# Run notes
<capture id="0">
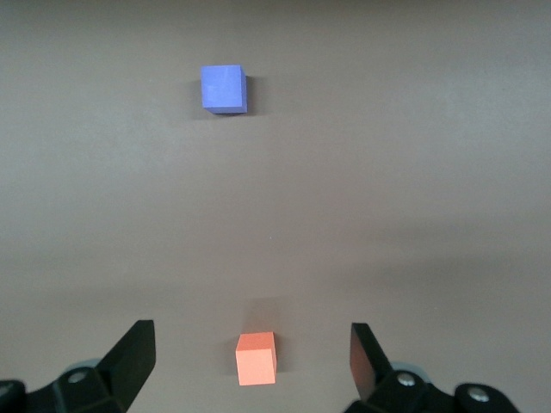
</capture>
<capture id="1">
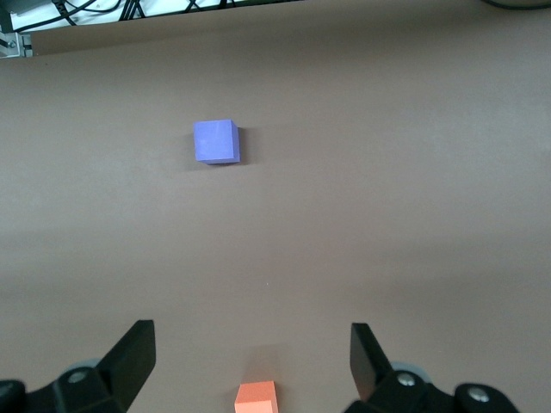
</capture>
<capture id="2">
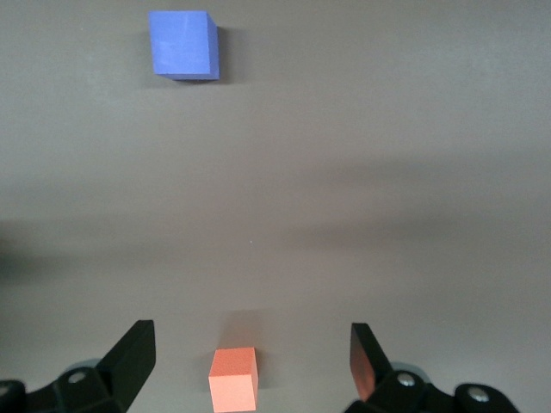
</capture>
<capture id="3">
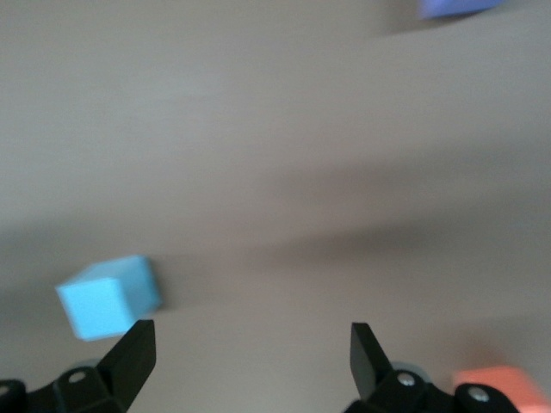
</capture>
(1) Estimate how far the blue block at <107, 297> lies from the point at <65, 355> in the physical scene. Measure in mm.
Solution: 167 millimeters
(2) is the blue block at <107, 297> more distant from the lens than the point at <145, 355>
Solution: yes
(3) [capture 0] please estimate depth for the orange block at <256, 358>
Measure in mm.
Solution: 554 millimeters
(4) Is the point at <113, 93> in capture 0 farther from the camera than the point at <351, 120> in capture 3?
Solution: yes
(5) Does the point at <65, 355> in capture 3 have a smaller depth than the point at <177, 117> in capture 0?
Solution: yes
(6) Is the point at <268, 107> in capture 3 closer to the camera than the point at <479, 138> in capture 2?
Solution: yes
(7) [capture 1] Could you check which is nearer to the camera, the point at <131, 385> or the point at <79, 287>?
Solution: the point at <131, 385>
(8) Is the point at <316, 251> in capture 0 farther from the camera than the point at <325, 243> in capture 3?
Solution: yes
